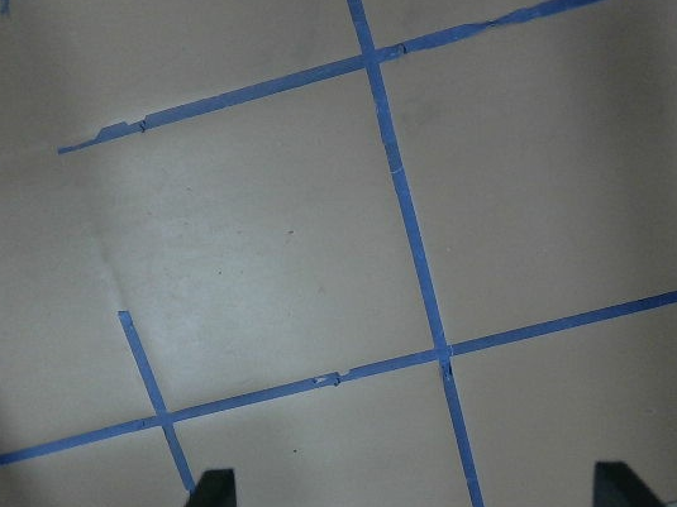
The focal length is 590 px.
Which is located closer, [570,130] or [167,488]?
[570,130]

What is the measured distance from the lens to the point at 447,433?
0.501 metres

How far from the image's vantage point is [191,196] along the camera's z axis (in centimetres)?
46.9

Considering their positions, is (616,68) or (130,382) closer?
(616,68)

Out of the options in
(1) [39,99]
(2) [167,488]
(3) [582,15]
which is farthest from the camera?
(2) [167,488]

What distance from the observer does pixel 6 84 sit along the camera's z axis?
0.458m

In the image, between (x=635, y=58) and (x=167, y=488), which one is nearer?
(x=635, y=58)

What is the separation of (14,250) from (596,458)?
519mm

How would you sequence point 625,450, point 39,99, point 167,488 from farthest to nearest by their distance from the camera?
point 167,488 > point 625,450 > point 39,99

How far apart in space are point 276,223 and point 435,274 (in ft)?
0.439

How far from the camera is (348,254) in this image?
0.471 m

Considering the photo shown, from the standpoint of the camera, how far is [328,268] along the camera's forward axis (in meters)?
0.475

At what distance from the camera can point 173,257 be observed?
0.481 m

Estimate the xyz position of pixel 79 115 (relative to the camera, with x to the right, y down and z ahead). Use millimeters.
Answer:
(-197, -105, 460)

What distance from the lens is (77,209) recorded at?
1.565ft

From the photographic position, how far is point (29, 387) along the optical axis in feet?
1.692

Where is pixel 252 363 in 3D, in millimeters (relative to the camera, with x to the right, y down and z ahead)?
(-72, 93, 498)

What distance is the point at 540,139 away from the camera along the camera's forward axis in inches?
17.38

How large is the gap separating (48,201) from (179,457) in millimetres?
242

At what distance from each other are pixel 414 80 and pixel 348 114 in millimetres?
55

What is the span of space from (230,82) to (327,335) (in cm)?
21.2

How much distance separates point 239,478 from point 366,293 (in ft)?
0.675

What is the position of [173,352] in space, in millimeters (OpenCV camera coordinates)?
(-138, 83, 500)
